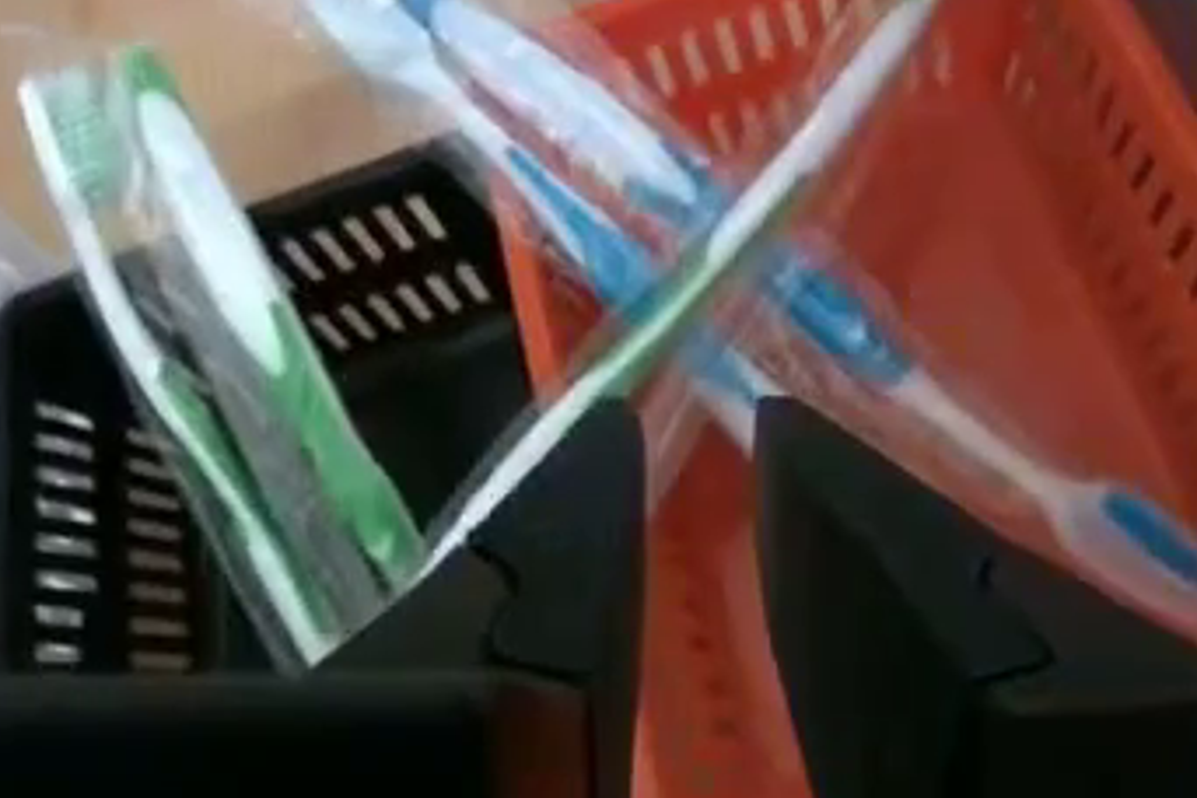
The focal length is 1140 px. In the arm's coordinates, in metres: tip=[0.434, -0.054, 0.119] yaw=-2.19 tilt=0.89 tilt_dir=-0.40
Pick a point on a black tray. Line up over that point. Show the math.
Black tray: at (383, 246)
Going straight down, the gripper lands at: (808, 649)
Error right in the image: about -0.075 m
Error up in the image: about 0.074 m
Image right, in the arm's axes = (cos(yaw), sin(yaw)) = (cos(-2.19), sin(-2.19)) = (-0.580, -0.814)
Image up, in the arm's axes = (-sin(yaw), cos(yaw)) = (0.814, -0.580)
Move = error right * image right + error up * image up = -0.075 * (-0.580, -0.814) + 0.074 * (0.814, -0.580) = (0.104, 0.018) m
Target = tip + move = (0.434, -0.054) + (0.104, 0.018) = (0.538, -0.036) m
Distance to move = sqrt(0.104^2 + 0.018^2) = 0.106 m
Lined up to begin with (within 0.02 m)? 0.106 >= 0.02, so no
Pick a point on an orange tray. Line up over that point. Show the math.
Orange tray: at (1100, 124)
Going straight down, the gripper lands at: (808, 649)
Error right in the image: about 0.064 m
Error up in the image: about 0.080 m
Image right, in the arm's axes = (cos(yaw), sin(yaw)) = (cos(-2.19), sin(-2.19)) = (-0.580, -0.814)
Image up, in the arm's axes = (-sin(yaw), cos(yaw)) = (0.814, -0.580)
Move = error right * image right + error up * image up = 0.064 * (-0.580, -0.814) + 0.080 * (0.814, -0.580) = (0.028, -0.098) m
Target = tip + move = (0.434, -0.054) + (0.028, -0.098) = (0.462, -0.152) m
Distance to move = sqrt(0.028^2 + (-0.098)^2) = 0.102 m
Lined up to begin with (within 0.02 m)? 0.102 >= 0.02, so no
